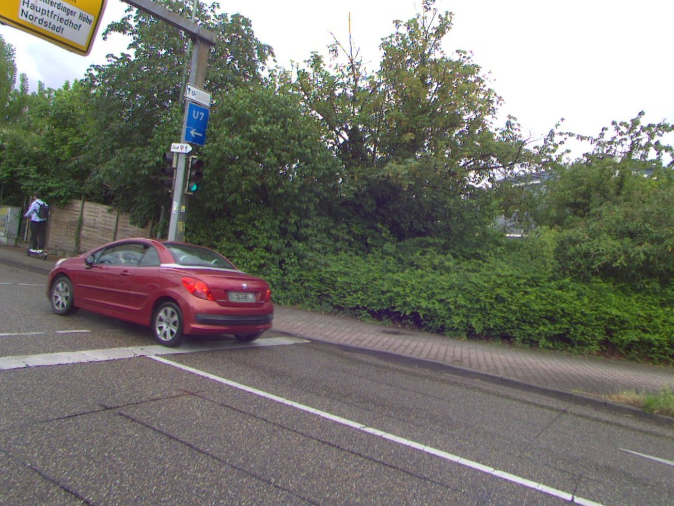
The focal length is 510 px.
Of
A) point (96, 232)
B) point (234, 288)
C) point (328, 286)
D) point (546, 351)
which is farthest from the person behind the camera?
point (96, 232)

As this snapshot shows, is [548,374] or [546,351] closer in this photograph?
[548,374]

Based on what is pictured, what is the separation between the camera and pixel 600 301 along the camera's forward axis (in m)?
11.0

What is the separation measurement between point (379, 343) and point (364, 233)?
546cm

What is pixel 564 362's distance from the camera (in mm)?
9764

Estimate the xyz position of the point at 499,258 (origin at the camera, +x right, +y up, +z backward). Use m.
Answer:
(4.60, -0.14, -14.02)

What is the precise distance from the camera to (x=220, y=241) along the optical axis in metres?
14.4

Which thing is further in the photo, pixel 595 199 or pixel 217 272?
pixel 595 199

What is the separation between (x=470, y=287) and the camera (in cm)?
1167

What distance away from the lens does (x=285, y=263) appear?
15.1 metres

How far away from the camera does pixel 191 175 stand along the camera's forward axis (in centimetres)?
1261

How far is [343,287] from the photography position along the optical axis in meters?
12.6

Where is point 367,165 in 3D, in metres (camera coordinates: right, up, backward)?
(0.89, 2.41, -14.59)

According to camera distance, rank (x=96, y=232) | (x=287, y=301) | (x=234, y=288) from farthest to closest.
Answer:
(x=96, y=232) → (x=287, y=301) → (x=234, y=288)

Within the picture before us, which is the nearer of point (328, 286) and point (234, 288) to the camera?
point (234, 288)

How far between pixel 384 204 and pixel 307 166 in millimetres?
2762

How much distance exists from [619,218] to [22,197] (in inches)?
821

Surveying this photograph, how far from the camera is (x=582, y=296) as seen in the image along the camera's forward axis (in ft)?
36.6

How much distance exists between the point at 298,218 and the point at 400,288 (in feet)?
10.7

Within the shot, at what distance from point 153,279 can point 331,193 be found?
22.9 feet

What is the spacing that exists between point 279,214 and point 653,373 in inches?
366

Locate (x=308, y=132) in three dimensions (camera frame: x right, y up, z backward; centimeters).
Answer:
(-66, 279, -1235)

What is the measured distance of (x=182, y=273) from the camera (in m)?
7.19
